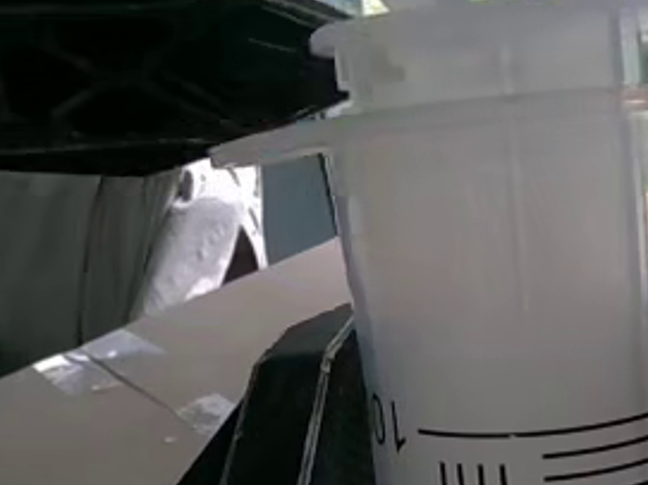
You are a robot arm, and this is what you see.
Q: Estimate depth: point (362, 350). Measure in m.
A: 0.089
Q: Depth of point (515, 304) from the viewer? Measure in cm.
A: 7.8
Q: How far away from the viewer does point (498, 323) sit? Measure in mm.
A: 78
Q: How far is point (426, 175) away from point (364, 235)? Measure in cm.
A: 0.9
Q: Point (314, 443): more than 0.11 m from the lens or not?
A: No.
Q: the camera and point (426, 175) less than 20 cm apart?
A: Yes.
